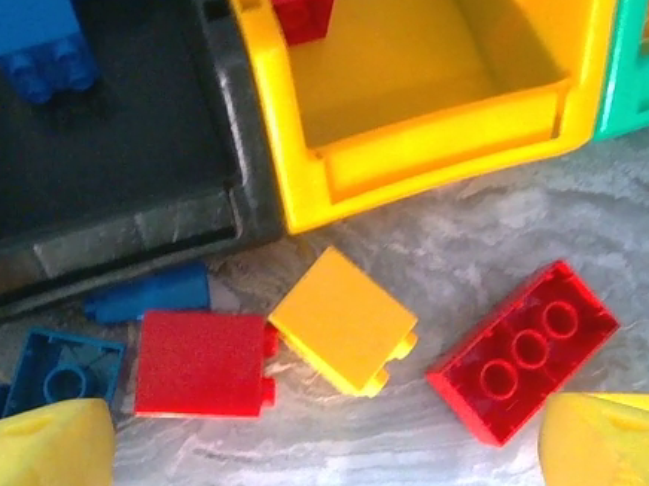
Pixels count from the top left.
Suppose someone pokes the longer red brick at (x=524, y=347) so it slides left in the picture; does it go away from the centre or toward the centre of the frame?
[1] away from the centre [2] toward the centre
-> 2
For an arm entering from the right edge of the camera's view, which of the yellow brick at (x=343, y=318) or the longer red brick at (x=524, y=347) is first in line?
[1] the yellow brick [2] the longer red brick
-> 2
